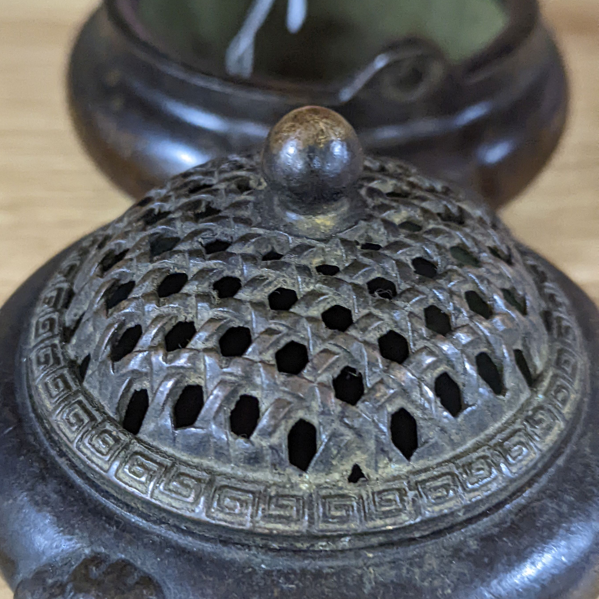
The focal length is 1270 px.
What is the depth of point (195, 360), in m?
0.198
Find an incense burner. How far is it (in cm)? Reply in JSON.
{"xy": [287, 447], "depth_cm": 19.6}
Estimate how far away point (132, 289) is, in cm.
21.2
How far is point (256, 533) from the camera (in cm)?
19.3
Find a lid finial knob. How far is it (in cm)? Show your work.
Location: (312, 159)
Edges: (296, 212), (325, 107)
Size in the image = sqrt((325 - 296)**2 + (212 - 107)**2) = 109 px
Actual size ~ 1.7 cm
Depth = focal length * actual size / size in the image = 1270 * 1.7 / 109 = 19.8 cm
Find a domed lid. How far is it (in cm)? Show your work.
Location: (306, 346)
Edges: (33, 337), (580, 355)
Size in the image = sqrt((580 - 33)**2 + (355 - 337)**2) = 547 px
Actual size ~ 8.8 cm
Depth = focal length * actual size / size in the image = 1270 * 8.8 / 547 = 20.4 cm
